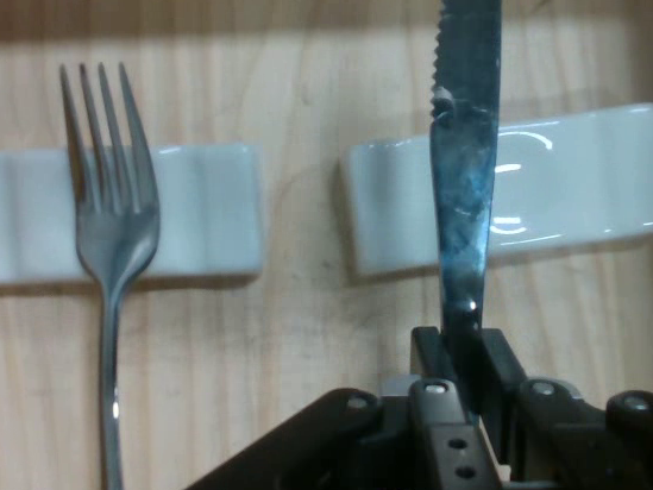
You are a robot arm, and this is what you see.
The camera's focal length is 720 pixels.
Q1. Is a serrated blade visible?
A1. yes

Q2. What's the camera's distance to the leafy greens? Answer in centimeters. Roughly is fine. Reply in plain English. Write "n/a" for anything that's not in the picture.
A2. n/a

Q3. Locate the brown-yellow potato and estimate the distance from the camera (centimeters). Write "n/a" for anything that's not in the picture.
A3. n/a

